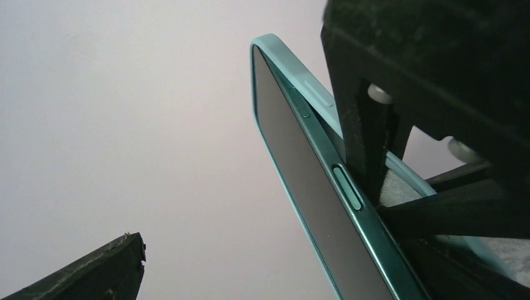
Relative to where the gripper currently aims, the phone lies 3.3 centimetres right and 0.5 centimetres down.
